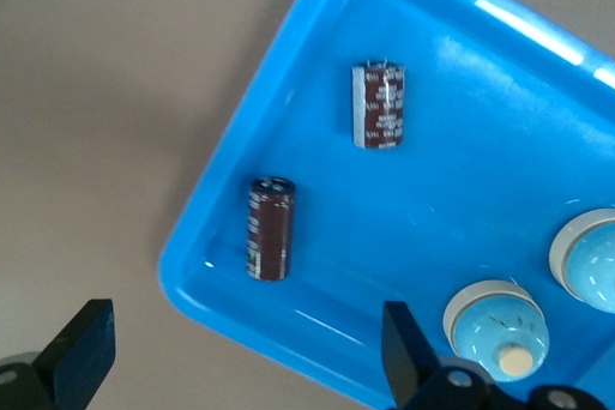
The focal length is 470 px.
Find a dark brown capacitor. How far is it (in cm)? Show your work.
Position in the image: (271, 194)
Endpoints: (267, 281), (273, 178)
Apparent size = √((273 − 267)² + (281 − 178)²) = 103 px
Real size ≈ 6.6 cm
Distance from the camera = focal length × real size / apparent size = 470 × 6.6 / 103 = 30.1 cm
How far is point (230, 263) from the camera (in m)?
0.326
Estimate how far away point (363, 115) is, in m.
0.258
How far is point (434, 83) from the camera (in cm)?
28.0
